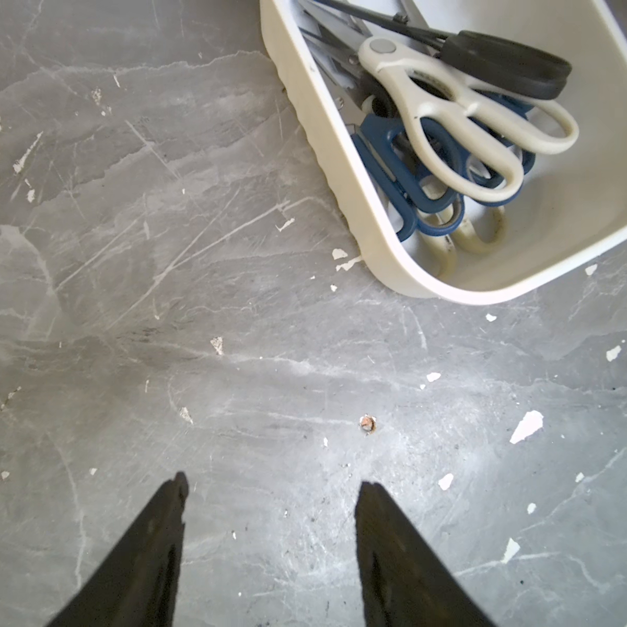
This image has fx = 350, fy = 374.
Is the white storage box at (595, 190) located on the left relative to the gripper in this image? Answer yes or no.
No

if the hand moves 30 centimeters straight ahead, does it still fall short of the white storage box
Answer yes or no.
No

up or down in the picture so the gripper points at the white storage box
up

